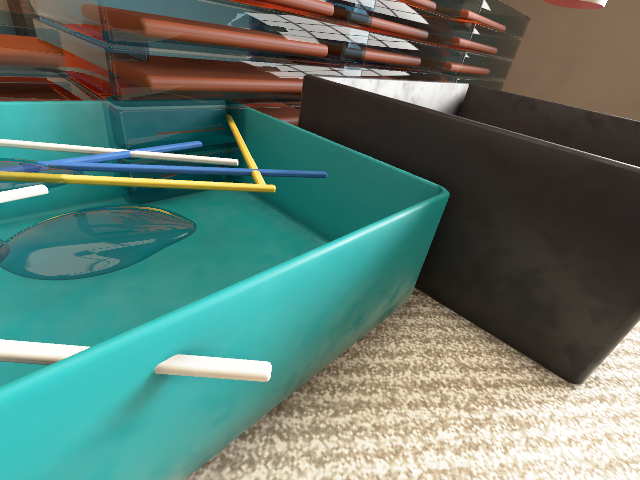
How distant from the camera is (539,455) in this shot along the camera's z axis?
0.338 meters

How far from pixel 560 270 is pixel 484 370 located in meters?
0.150

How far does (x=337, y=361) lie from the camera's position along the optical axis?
39.7 centimetres

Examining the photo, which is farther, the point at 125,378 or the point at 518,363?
the point at 518,363

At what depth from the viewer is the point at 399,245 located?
373 mm

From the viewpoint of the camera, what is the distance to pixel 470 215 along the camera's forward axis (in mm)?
444

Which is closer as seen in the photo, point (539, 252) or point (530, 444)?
point (530, 444)

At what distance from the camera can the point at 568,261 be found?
0.383 metres

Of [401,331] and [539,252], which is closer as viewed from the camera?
[539,252]

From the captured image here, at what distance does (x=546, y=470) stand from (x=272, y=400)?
0.896ft

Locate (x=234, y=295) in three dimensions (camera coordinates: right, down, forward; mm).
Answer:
(-53, 34, 209)

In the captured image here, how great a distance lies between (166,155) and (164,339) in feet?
1.116

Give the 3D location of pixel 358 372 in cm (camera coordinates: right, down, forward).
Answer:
(4.4, 15.3, 38.9)

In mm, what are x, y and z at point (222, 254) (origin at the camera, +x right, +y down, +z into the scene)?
(-151, 22, 524)

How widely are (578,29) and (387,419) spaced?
9.383 ft

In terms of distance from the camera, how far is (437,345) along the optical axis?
17.47 inches

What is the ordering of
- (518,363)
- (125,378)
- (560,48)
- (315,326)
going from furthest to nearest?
1. (560,48)
2. (518,363)
3. (315,326)
4. (125,378)

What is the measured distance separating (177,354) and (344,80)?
0.589 meters

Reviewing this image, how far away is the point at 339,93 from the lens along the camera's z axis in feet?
1.738

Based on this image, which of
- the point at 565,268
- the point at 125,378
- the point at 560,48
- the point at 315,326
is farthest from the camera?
the point at 560,48

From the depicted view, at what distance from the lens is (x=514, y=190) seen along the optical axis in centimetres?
39.9

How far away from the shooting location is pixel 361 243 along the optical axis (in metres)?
0.303

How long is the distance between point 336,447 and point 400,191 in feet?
1.048
